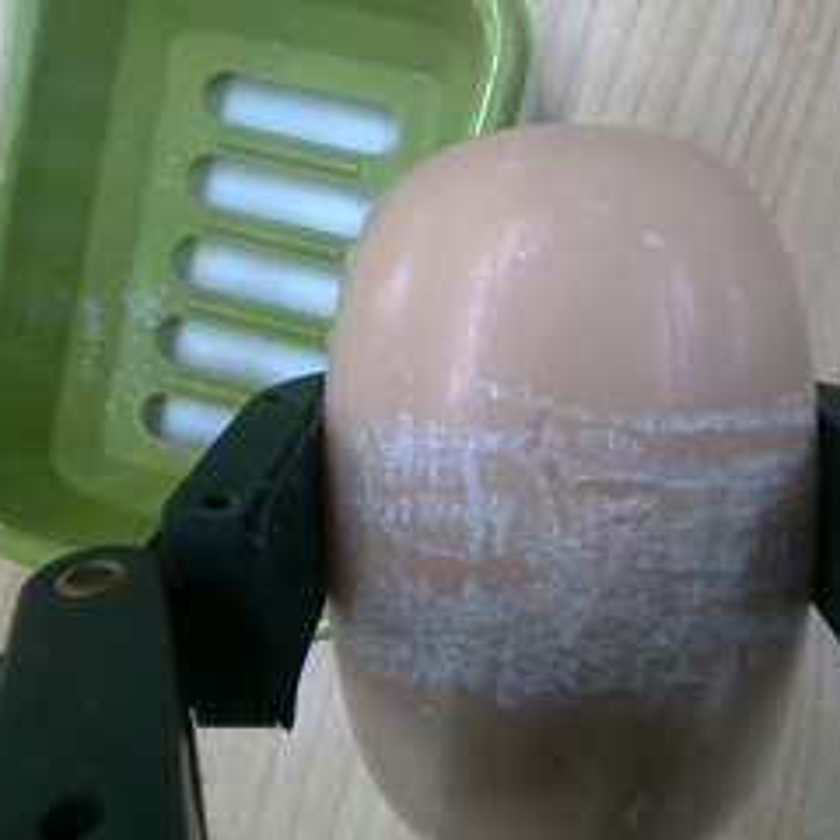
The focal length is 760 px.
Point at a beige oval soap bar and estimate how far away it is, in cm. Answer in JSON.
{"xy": [572, 446], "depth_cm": 6.5}
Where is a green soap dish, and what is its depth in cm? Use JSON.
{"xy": [218, 120], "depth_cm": 15.4}
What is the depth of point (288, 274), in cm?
15.9
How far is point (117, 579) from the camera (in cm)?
6.6
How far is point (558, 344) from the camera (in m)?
0.07
